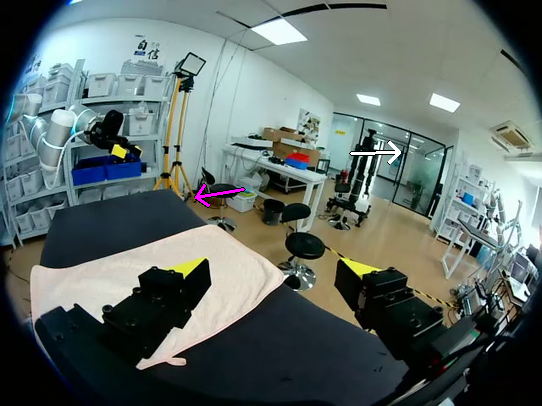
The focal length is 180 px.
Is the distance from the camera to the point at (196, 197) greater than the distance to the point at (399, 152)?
No
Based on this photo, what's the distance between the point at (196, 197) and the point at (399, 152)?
5.16 m
